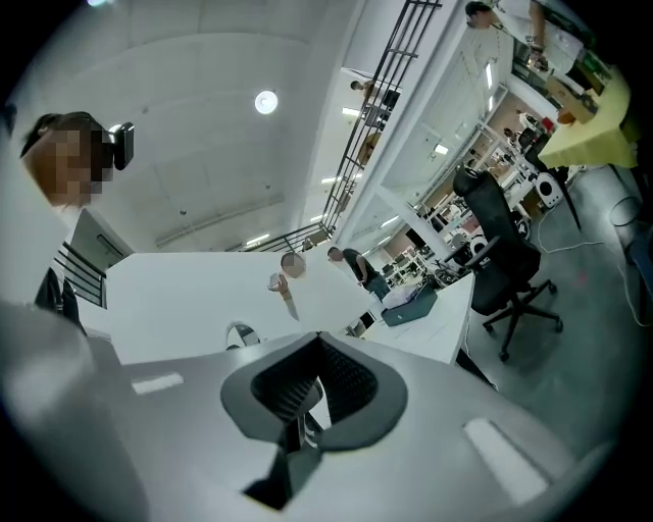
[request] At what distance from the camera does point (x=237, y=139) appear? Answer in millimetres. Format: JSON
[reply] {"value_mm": 3392}
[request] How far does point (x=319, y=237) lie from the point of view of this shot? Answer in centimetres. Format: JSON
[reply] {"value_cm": 549.9}
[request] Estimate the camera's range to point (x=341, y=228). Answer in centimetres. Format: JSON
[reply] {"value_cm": 440.5}
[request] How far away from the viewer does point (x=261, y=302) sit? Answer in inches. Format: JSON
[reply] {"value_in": 85.2}
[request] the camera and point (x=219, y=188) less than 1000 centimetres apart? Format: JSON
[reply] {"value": true}
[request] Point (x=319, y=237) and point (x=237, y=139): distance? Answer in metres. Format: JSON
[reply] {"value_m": 4.061}
